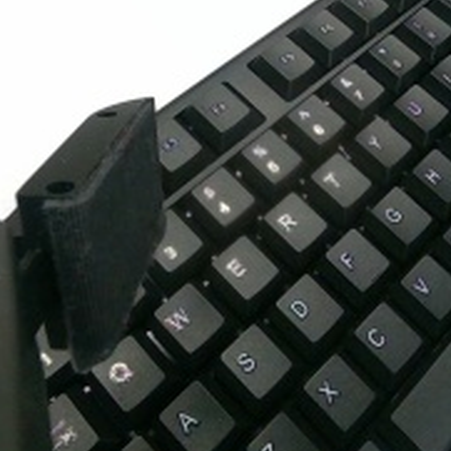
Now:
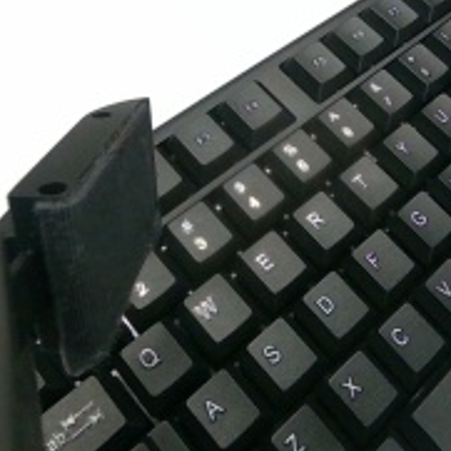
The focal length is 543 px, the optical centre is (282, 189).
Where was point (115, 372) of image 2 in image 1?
[88, 388]
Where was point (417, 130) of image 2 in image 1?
[390, 124]
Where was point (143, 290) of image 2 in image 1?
hidden
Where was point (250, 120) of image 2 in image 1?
[218, 123]
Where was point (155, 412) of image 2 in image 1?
[129, 427]
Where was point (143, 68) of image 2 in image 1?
[111, 73]
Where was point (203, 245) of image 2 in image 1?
[172, 254]
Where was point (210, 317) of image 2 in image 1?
[182, 328]
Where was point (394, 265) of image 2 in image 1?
[369, 264]
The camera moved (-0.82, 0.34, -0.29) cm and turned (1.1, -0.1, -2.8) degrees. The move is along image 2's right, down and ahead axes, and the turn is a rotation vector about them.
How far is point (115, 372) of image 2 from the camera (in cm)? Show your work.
In image 1: (88, 388)
Lens distortion: small
With the camera's turn undone = (88, 388) rotated by (-1.1, 0.1, 2.8) degrees = (78, 390)
Parallax in x = 78 - 115 = -37 px
Pixels from centre = 78 - 282 = -204 px
Depth = (focal length * move right - pixels from centre * move ahead) / parallax = (543 * (-0.82) - (-204) * (-0.29)) / (-37) = (-445.26 - 59.16) / (-37) = -504.42 / (-37) = 13.6 cm
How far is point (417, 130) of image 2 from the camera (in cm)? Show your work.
In image 1: (390, 124)
Lens distortion: small
With the camera's turn undone = (390, 124) rotated by (-1.1, 0.1, 2.8) degrees = (394, 140)
Parallax in x = 394 - 417 = -23 px
Pixels from centre = 394 - 282 = 112 px
Depth = (focal length * move right - pixels from centre * move ahead) / parallax = (543 * (-0.82) - 112 * (-0.29)) / (-23) = (-445.26 - (-32.48)) / (-23) = -412.78 / (-23) = 17.9 cm
